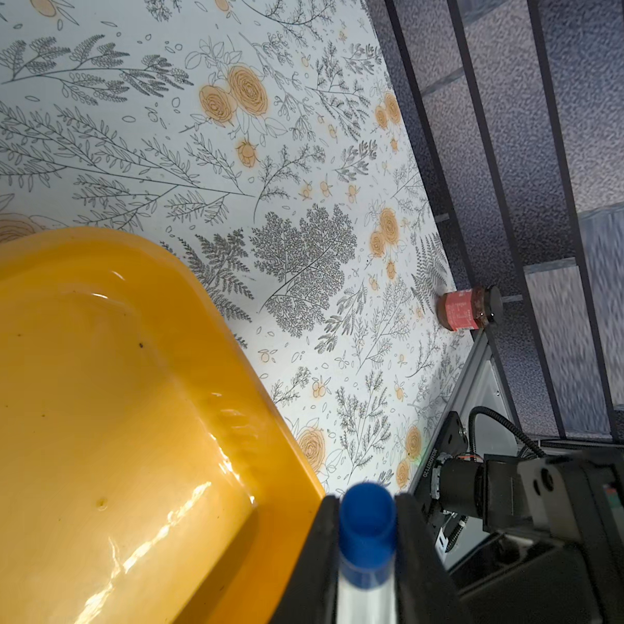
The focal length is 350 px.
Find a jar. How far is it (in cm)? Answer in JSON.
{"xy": [469, 308], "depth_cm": 49.9}
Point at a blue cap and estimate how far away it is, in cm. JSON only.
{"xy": [369, 505], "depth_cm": 8.3}
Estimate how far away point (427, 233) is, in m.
0.545
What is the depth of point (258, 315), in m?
0.289
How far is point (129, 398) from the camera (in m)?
0.209
